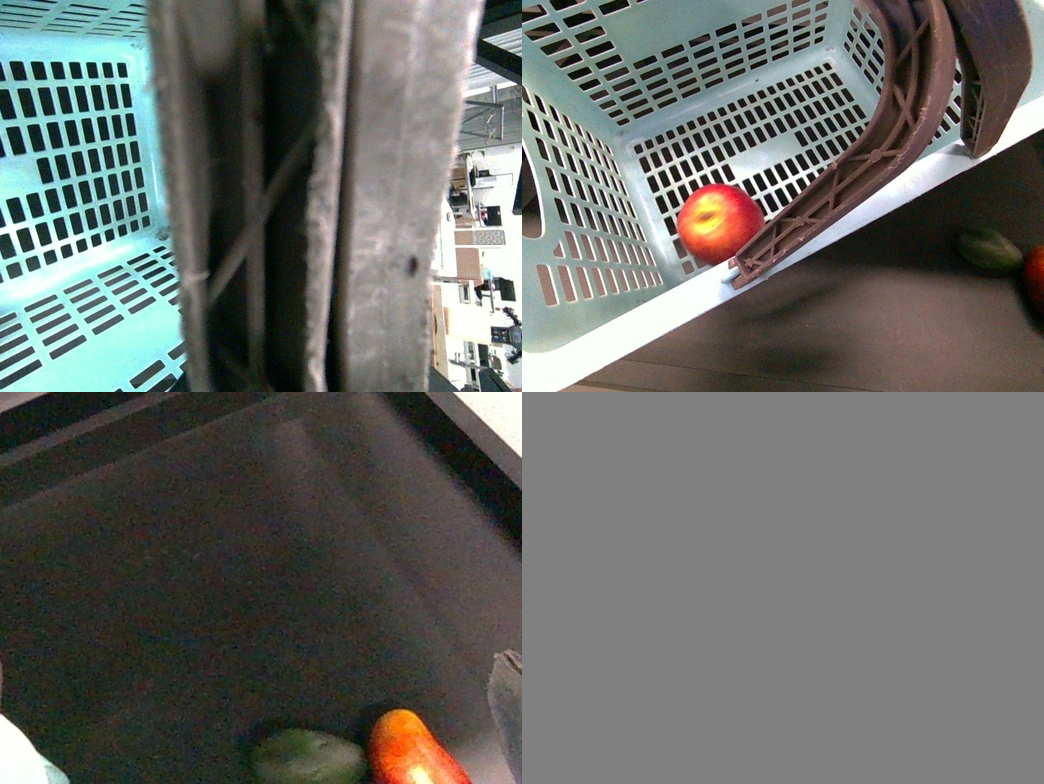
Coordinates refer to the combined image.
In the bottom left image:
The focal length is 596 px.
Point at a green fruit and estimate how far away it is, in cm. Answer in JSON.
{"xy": [310, 763], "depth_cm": 49.7}
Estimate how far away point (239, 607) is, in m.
0.66
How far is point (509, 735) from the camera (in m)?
0.09
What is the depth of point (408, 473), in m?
0.72
